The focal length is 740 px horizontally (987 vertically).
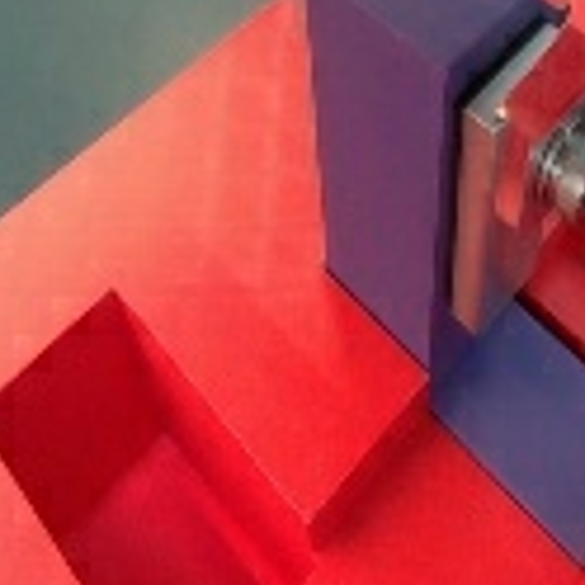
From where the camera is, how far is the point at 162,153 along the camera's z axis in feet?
0.606

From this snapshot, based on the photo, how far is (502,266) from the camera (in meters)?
0.136

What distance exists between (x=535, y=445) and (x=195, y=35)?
192mm

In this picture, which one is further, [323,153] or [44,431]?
[44,431]

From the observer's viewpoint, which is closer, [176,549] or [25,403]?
[25,403]

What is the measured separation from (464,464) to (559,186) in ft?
0.177

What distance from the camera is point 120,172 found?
0.183 metres

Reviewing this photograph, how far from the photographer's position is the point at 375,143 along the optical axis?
0.132 meters

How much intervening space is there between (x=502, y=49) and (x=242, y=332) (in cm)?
6.8

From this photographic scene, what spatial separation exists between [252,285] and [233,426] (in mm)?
27

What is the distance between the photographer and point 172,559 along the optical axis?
0.183 metres

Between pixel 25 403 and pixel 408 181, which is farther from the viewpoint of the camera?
pixel 25 403

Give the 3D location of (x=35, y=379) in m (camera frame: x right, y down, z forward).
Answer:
(-0.053, 0.014, 0.160)

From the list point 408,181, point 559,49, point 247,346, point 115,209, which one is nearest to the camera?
point 559,49

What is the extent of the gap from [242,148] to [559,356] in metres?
0.083

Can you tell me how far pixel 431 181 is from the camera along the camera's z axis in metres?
0.123

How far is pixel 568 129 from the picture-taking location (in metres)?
0.109

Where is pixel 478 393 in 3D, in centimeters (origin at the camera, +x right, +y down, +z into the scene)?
(4.2, 1.7, 16.0)

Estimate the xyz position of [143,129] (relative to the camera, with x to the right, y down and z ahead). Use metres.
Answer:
(-0.036, -0.030, 0.189)

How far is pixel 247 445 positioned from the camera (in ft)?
0.467

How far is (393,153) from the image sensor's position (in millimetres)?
129

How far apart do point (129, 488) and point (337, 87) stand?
0.332 feet

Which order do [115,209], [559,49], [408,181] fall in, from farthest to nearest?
[115,209]
[408,181]
[559,49]
